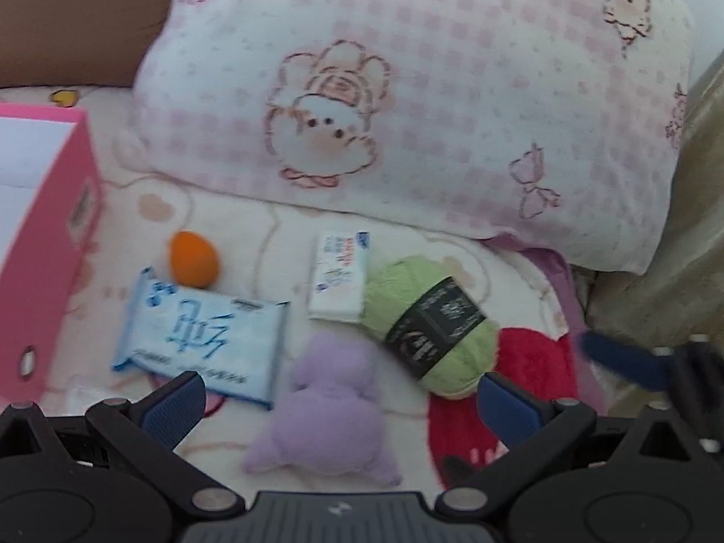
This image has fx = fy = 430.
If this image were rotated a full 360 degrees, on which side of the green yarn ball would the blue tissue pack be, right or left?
Left
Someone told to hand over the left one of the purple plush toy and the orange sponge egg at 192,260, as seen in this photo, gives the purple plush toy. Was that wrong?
Yes
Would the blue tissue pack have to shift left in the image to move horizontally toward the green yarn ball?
No
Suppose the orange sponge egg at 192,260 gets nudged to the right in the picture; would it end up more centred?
Yes
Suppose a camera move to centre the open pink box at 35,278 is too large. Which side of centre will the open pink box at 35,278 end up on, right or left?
Right
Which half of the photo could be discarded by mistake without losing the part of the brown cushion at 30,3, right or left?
Right
